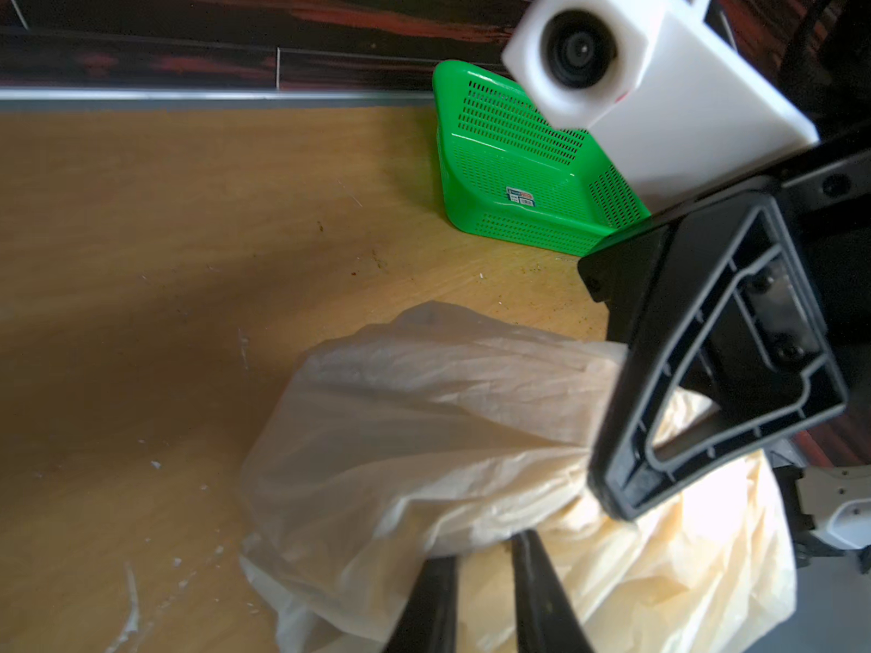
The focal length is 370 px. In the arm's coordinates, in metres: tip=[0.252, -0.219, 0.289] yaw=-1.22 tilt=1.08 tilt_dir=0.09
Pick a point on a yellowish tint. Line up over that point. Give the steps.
Yellowish tint: pixel (652, 566)
Spot straight below the gripper: (480, 537)
Error right in the image ~ 0.046 m
Error up in the image ~ -0.006 m
Image right, in the arm's axes = (cos(yaw), sin(yaw)) = (cos(-1.22), sin(-1.22)) = (0.344, -0.939)
Image up, in the arm's axes = (-sin(yaw), cos(yaw)) = (0.939, 0.344)
Move = error right * image right + error up * image up = 0.046 * (0.344, -0.939) + (-0.006) * (0.939, 0.344) = (0.010, -0.045) m
Target = tip + move = (0.252, -0.219) + (0.010, -0.045) = (0.262, -0.264) m
Distance to move = sqrt(0.010**2 + (-0.045)**2) = 0.046 m
Lined up before moving (within 0.02 m)? 0.046 >= 0.02, so no
